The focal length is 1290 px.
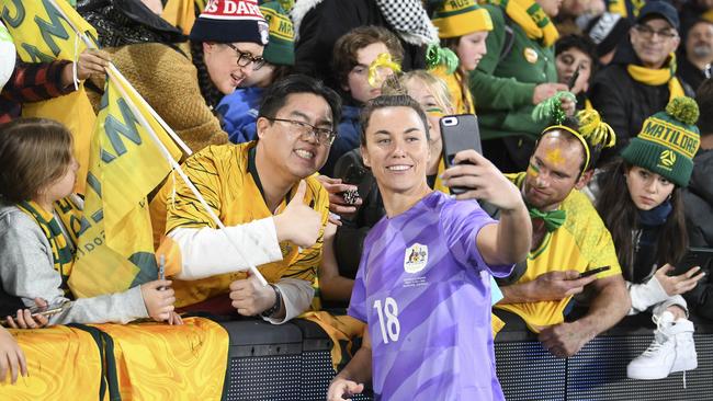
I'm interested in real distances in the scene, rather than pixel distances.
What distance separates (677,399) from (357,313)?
2127 millimetres

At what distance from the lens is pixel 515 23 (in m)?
7.71

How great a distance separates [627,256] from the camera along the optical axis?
6109 millimetres

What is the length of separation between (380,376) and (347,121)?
2.05 m

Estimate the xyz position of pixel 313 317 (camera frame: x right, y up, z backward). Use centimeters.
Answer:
(-17, -46, -507)

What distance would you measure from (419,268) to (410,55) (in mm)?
2887

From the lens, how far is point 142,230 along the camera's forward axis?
476 cm

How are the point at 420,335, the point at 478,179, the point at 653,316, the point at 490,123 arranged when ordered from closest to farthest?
the point at 478,179 → the point at 420,335 → the point at 653,316 → the point at 490,123

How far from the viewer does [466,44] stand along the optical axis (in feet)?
23.4

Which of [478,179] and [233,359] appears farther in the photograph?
[233,359]

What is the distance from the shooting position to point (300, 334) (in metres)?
4.92

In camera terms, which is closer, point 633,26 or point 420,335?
point 420,335

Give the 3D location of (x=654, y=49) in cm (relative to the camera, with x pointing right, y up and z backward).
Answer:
(189, 96, -820)

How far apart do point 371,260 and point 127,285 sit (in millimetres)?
921

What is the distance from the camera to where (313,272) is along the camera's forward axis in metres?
5.28

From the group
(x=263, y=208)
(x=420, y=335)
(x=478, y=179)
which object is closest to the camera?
(x=478, y=179)

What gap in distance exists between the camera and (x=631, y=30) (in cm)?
838

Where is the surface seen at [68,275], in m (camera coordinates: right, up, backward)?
(-1.04, -0.27, -4.67)

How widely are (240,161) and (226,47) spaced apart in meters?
0.78

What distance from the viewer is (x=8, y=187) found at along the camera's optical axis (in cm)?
447

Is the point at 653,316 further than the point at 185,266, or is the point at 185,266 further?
the point at 653,316

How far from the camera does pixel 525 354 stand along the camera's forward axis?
554 centimetres

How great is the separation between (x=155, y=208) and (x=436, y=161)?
1.28 metres
